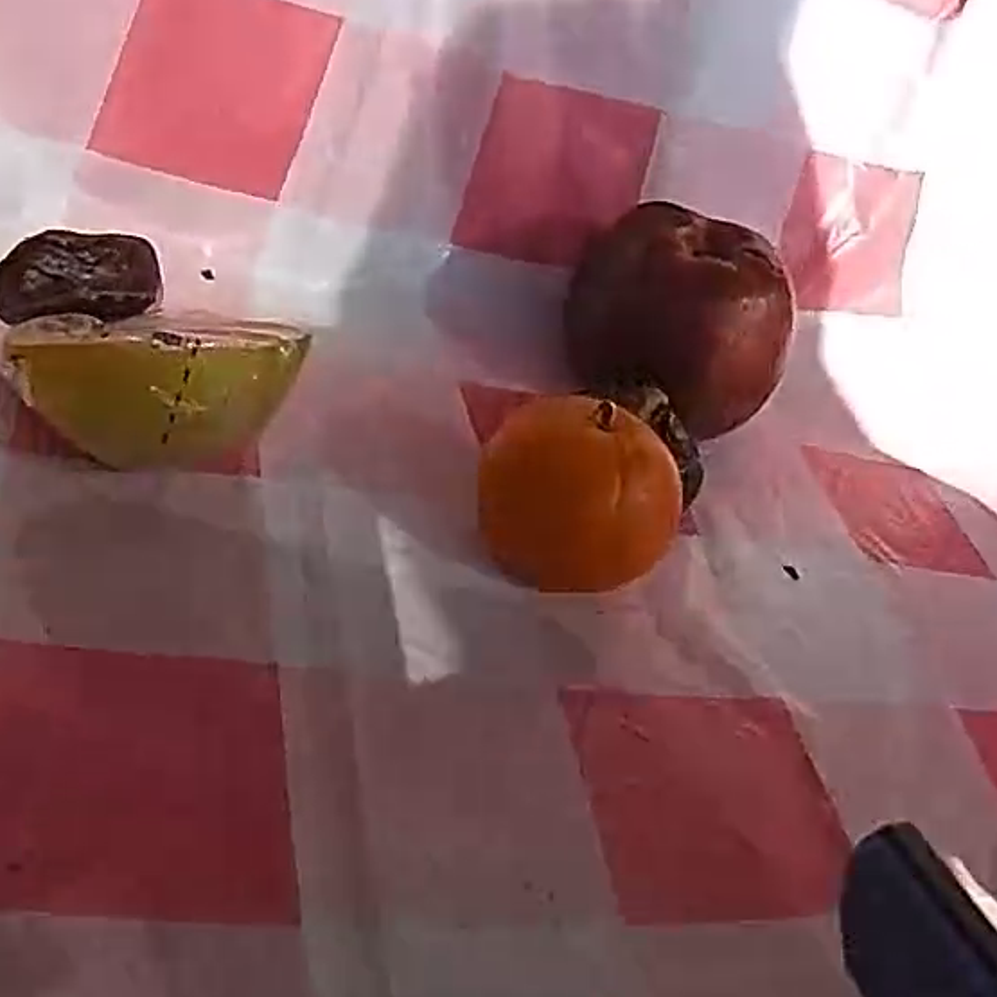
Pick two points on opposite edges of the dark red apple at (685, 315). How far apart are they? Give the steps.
Physical span ≈ 6.4 cm
Endpoints: (578, 267), (786, 361)
Span in pixels = sqrt((786 - 578)^2 + (361 - 267)^2) = 228 px
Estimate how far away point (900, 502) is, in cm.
32.5
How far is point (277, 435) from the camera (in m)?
0.259
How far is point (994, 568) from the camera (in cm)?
31.1
